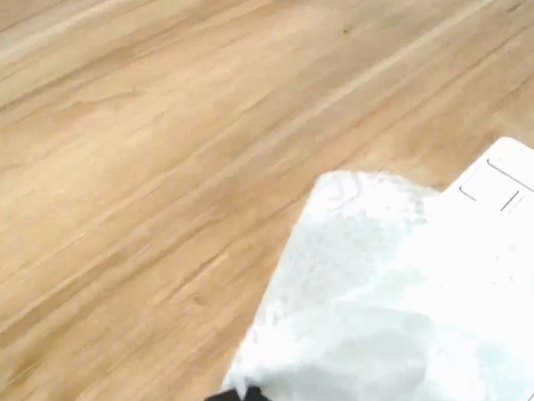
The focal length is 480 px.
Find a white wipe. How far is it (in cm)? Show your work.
Location: (407, 320)
Endpoints: (276, 268), (523, 393)
Size in pixels = sqrt((523 - 276)**2 + (393 - 268)**2) = 277 px
Physical size ~ 8.2 cm
Depth = focal length * physical size / size in pixels = 480 * 8.2 / 277 = 14.2 cm
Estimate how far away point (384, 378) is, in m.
0.13
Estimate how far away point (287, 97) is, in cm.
21.6
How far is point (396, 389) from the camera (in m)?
0.13
